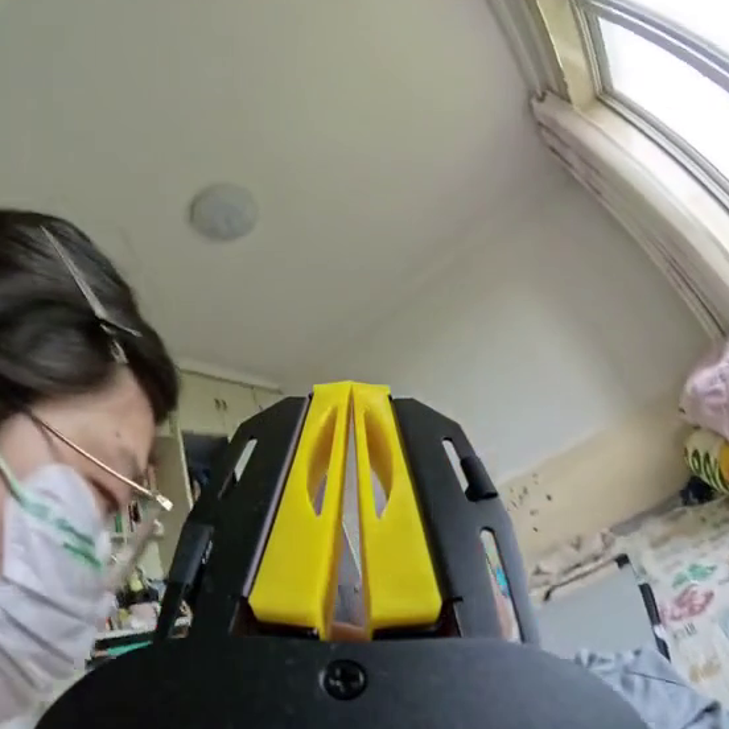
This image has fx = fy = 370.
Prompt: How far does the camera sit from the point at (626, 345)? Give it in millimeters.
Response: The depth is 2099 mm.

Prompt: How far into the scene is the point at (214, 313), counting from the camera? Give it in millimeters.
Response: Somewhere near 2710 mm.

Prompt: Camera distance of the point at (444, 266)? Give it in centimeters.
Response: The point at (444, 266) sits about 311.7 cm away.

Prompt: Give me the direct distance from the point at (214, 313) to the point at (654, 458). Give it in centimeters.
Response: Approximately 315.7 cm.

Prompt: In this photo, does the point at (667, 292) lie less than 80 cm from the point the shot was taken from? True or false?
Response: False.

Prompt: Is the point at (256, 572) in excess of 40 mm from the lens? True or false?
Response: True.

